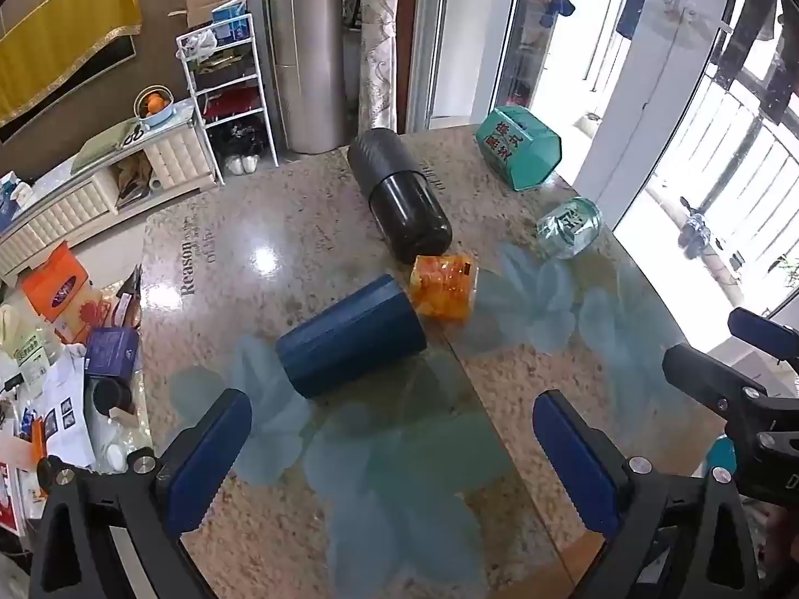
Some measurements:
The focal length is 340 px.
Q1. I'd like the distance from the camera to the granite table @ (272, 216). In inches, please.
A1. 16.3

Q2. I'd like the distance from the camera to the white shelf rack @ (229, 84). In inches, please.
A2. 44.0

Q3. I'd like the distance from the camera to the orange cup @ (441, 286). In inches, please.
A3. 11.8

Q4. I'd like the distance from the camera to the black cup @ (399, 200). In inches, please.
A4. 13.6

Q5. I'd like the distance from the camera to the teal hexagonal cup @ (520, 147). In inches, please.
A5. 15.7

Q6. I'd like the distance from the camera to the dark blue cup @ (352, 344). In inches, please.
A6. 10.4

